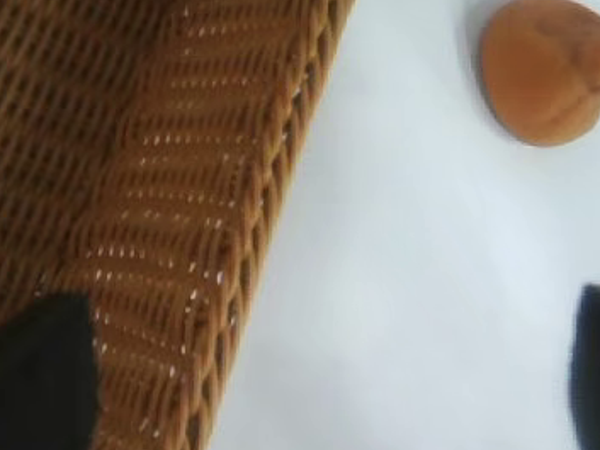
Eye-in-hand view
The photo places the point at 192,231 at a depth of 28.7 cm.
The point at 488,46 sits 46.2 cm from the camera.
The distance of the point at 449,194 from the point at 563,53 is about 9.5 cm.
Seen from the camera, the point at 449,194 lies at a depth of 45.7 cm.
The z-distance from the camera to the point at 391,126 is 43.0 cm.
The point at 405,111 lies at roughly 43.6 cm from the camera.
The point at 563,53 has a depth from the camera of 45.0 cm.
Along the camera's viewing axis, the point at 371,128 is 42.2 cm out.
